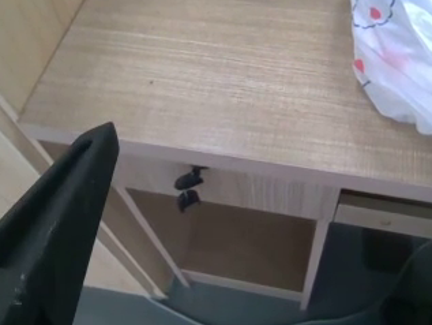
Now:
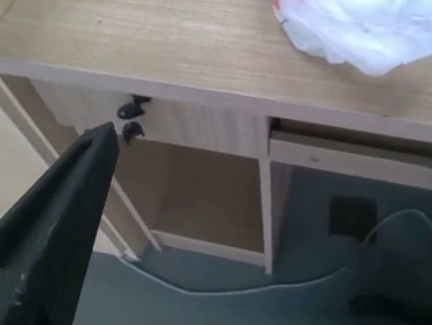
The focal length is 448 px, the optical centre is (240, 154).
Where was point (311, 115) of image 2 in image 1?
[401, 192]
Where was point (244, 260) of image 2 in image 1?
[278, 295]
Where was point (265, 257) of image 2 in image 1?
[302, 295]
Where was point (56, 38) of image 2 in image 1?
[104, 103]
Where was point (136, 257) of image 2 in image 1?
[164, 295]
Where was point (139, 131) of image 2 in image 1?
[196, 200]
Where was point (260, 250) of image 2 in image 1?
[299, 290]
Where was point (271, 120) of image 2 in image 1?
[343, 186]
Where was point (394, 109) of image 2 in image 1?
out of view
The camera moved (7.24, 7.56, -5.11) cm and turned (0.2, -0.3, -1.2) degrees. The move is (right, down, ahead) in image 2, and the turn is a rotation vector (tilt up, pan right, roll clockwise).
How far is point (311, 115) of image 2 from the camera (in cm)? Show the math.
Match in image 1: (401, 192)
Lens distortion: small
With the camera's turn undone = (401, 192) rotated by (-0.2, 0.3, 1.2) degrees = (403, 197)
Shift in x = 403 - 311 = 92 px
Pixels from centre = 403 - 240 = 163 px
Depth = (focal length × move right - pixels from centre × move ahead) / shift = (448 × 7.24 - 163 × (-5.11)) / 92 = (3243.52 - (-832.93)) / 92 = 4076.45 / 92 = 44.3 cm
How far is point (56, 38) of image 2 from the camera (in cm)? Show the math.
Match in image 1: (104, 103)
Lens distortion: small
With the camera's turn undone = (104, 103) rotated by (-0.2, 0.3, 1.2) degrees = (108, 102)
Shift in y = 102 - 38 = 64 px
Pixels from centre = 102 - 154 = -52 px
Depth = (focal length × move down - pixels from centre × move ahead) / shift = (448 × 7.56 - (-52) × (-5.11)) / 64 = (3386.88 - 265.72) / 64 = 3121.16 / 64 = 48.8 cm
